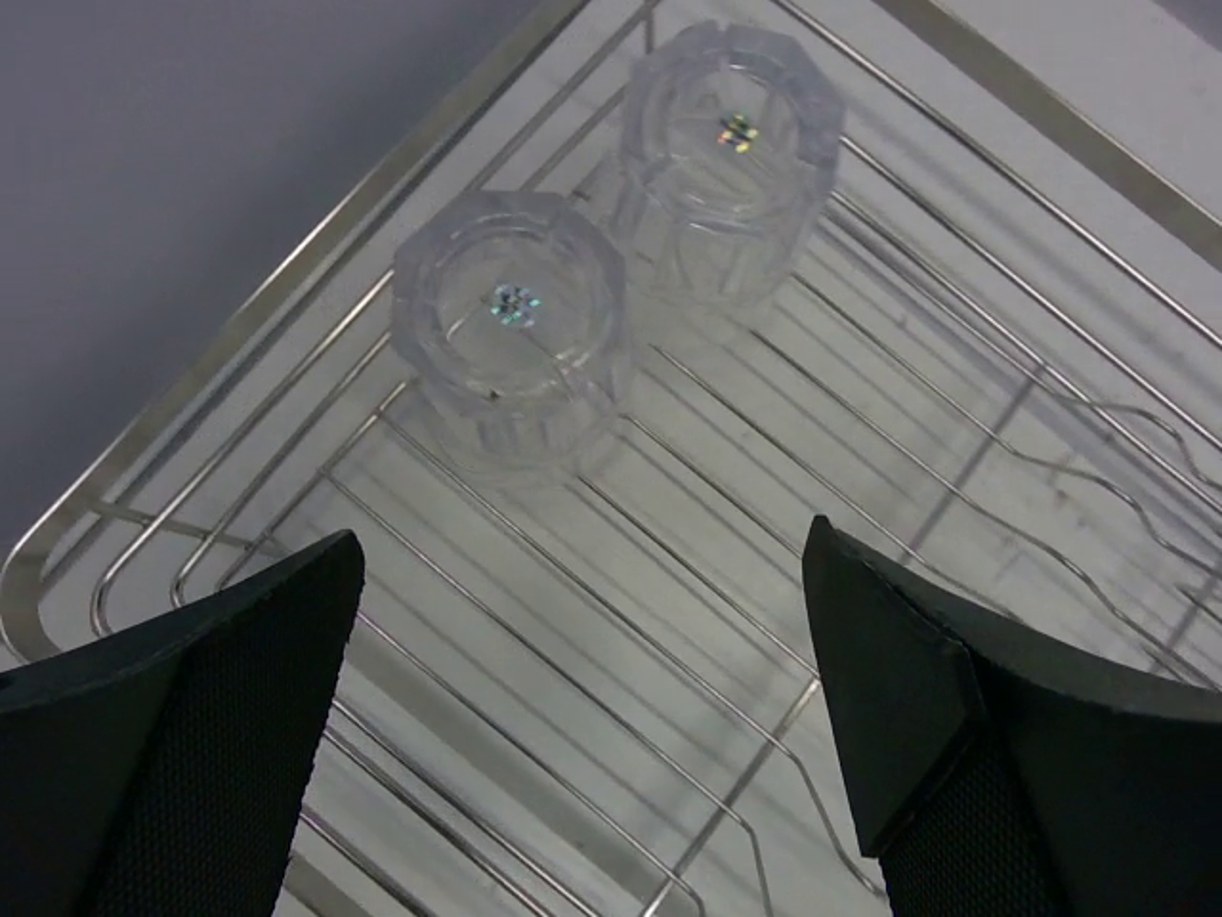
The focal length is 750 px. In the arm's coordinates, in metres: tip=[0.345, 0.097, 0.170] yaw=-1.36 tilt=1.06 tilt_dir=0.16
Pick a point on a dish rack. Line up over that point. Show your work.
Dish rack: at (579, 726)
Where the gripper would land: (563, 607)
Gap right in the image ≈ 0.008 m
Gap up in the image ≈ -0.046 m
Image right, in the arm's axes = (cos(yaw), sin(yaw)) = (cos(-1.36), sin(-1.36)) = (0.209, -0.978)
Image up, in the arm's axes = (-sin(yaw), cos(yaw)) = (0.978, 0.209)
Move = gap right × image right + gap up × image up = 0.008 × (0.209, -0.978) + (-0.046) × (0.978, 0.209) = (-0.043, -0.017) m
New position = tip + move = (0.345, 0.097) + (-0.043, -0.017) = (0.302, 0.080) m
Distance to move = √((-0.043)² + (-0.017)²) = 0.046 m
Already lined up (within 0.02 m)? 0.046 ≥ 0.02, so no
